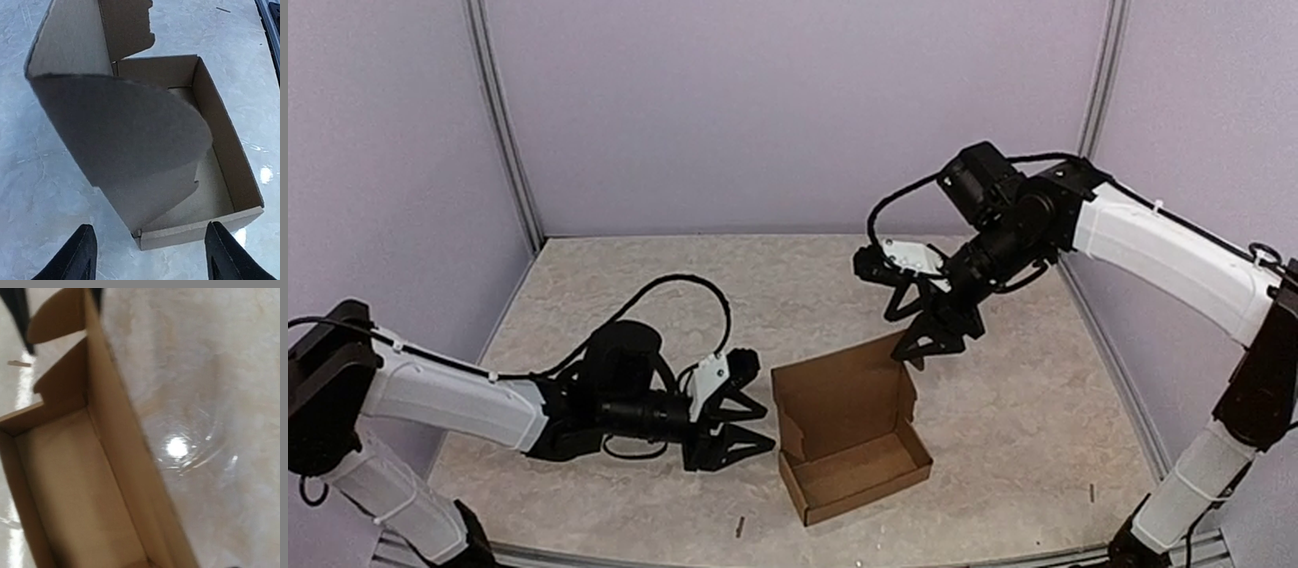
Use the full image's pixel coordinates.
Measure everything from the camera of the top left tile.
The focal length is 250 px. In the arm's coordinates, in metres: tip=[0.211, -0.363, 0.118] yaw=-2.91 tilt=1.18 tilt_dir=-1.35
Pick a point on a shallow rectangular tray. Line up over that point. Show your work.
Shallow rectangular tray: at (231, 153)
Going straight down, the gripper lands at: (147, 263)
Error right in the picture ≈ 0.076 m
Error up in the picture ≈ 0.087 m
Picture right, in the arm's axes = (cos(yaw), sin(yaw)) = (cos(-2.91), sin(-2.91)) = (-0.973, -0.230)
Picture up, in the arm's axes = (-sin(yaw), cos(yaw)) = (0.230, -0.973)
Move = error right × picture right + error up × picture up = 0.076 × (-0.973, -0.230) + 0.087 × (0.230, -0.973) = (-0.054, -0.102) m
Target = tip + move = (0.211, -0.363) + (-0.054, -0.102) = (0.157, -0.465) m
Distance to move = √((-0.054)² + (-0.102)²) = 0.115 m
Lined up before moving (within 0.02 m)? 0.115 ≥ 0.02, so no
